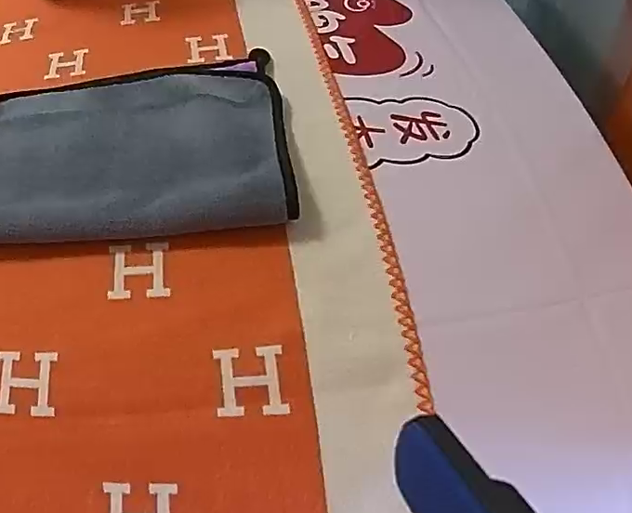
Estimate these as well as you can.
viewer distance to the spot at pixel (x=478, y=275) ... 406 millimeters
d(the spot at pixel (x=356, y=98), the spot at pixel (x=478, y=275)) ... 201 millimeters
the spot at pixel (x=243, y=210) camera depth ... 397 millimeters
closest between the spot at pixel (x=230, y=118) and the spot at pixel (x=629, y=374) ... The spot at pixel (x=629, y=374)
depth at the spot at pixel (x=230, y=294) ... 382 millimeters
line length the spot at pixel (x=230, y=118) to the spot at pixel (x=629, y=374) ... 376 millimeters
the spot at pixel (x=201, y=230)/the spot at pixel (x=356, y=98) farther from lens ... The spot at pixel (x=356, y=98)
the spot at pixel (x=201, y=230) ↔ the spot at pixel (x=243, y=210) distance ... 35 millimeters
